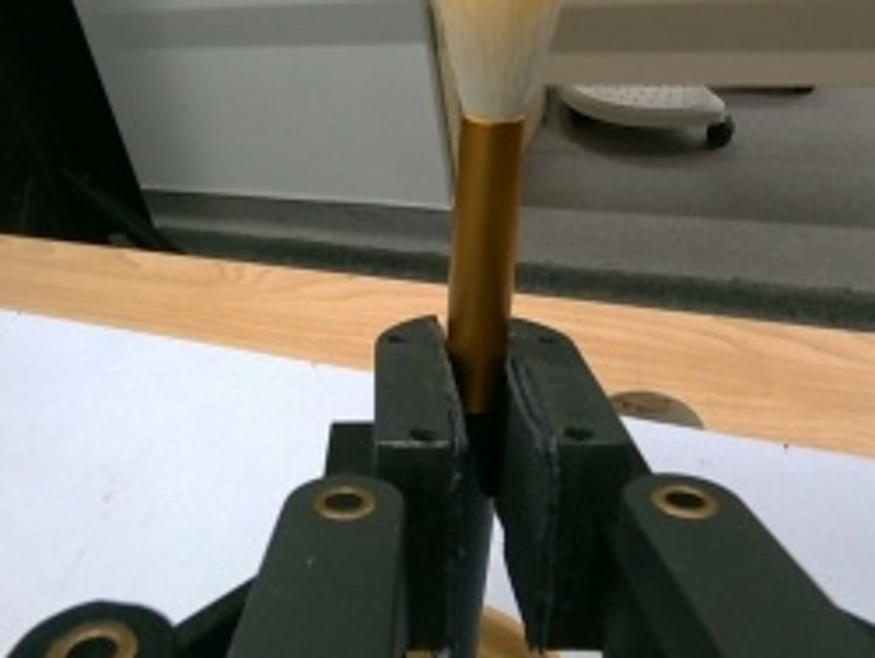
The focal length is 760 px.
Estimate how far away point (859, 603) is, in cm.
22.7
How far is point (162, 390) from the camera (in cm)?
36.1
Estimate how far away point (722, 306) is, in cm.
130.5
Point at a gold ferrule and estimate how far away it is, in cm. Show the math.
Position in the image: (488, 187)
Endpoints: (473, 411), (491, 125)
Size in the image = sqrt((491 - 473)**2 + (411 - 125)**2) = 287 px
Physical size ~ 3.6 cm
Depth = focal length * physical size / size in the image = 760 * 3.6 / 287 = 9.5 cm
